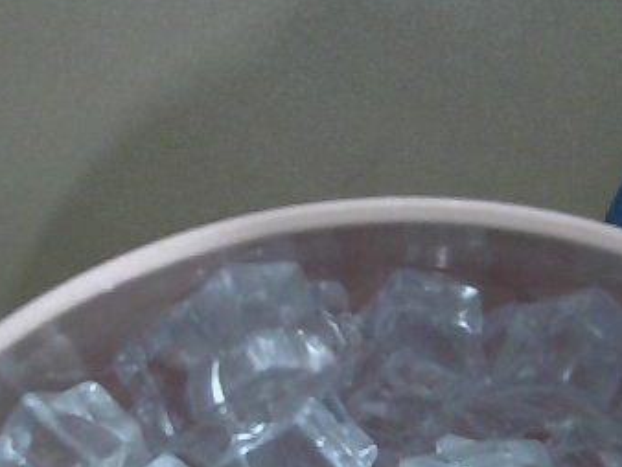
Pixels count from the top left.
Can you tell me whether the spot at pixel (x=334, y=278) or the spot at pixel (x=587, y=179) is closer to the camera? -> the spot at pixel (x=334, y=278)
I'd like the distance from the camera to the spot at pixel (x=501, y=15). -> 218 millimetres
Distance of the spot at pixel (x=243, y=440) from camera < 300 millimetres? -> yep
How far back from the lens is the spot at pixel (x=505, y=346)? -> 166 millimetres
